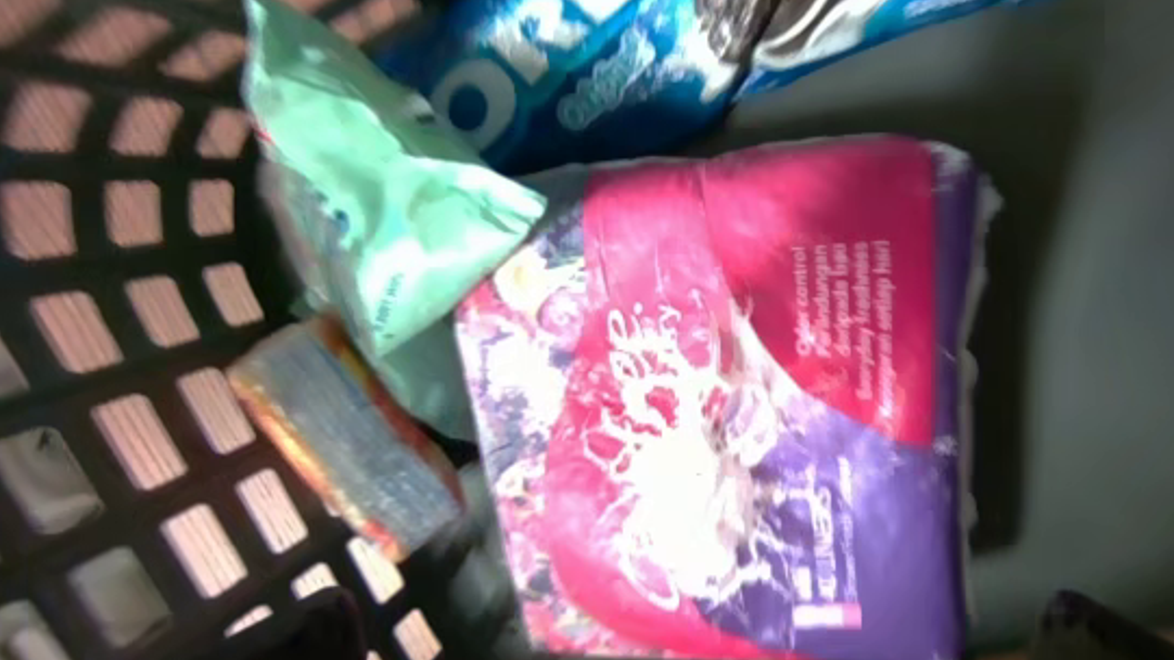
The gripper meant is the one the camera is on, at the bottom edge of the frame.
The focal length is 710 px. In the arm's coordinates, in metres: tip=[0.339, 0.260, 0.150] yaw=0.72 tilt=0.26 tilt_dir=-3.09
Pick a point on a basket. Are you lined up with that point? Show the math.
Basket: pixel (139, 278)
Where the gripper would land: (750, 446)
Offset right in the picture ≈ -0.180 m
Offset up in the picture ≈ 0.029 m
Picture right, in the arm's axes = (cos(yaw), sin(yaw)) = (cos(0.72), sin(0.72)) = (0.752, 0.659)
Picture up, in the arm's axes = (-sin(yaw), cos(yaw)) = (-0.659, 0.752)
Move = offset right * picture right + offset up * picture up = -0.180 * (0.752, 0.659) + 0.029 * (-0.659, 0.752) = (-0.154, -0.097) m
Target = tip + move = (0.339, 0.260) + (-0.154, -0.097) = (0.185, 0.163) m
Length of the move = sqrt((-0.154)^2 + (-0.097)^2) = 0.182 m
Lined up (within 0.02 m)? 0.182 >= 0.02, so no
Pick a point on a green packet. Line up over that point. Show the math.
Green packet: pixel (411, 218)
Where the gripper would land: (750, 446)
Offset right in the picture ≈ -0.074 m
Offset up in the picture ≈ 0.049 m
Picture right, in the arm's axes = (cos(yaw), sin(yaw)) = (cos(0.72), sin(0.72)) = (0.752, 0.659)
Picture up, in the arm's axes = (-sin(yaw), cos(yaw)) = (-0.659, 0.752)
Move = offset right * picture right + offset up * picture up = -0.074 * (0.752, 0.659) + 0.049 * (-0.659, 0.752) = (-0.088, -0.012) m
Target = tip + move = (0.339, 0.260) + (-0.088, -0.012) = (0.251, 0.248) m
Length of the move = sqrt((-0.088)^2 + (-0.012)^2) = 0.089 m
Lined up before the move (within 0.02 m)? 0.089 >= 0.02, so no
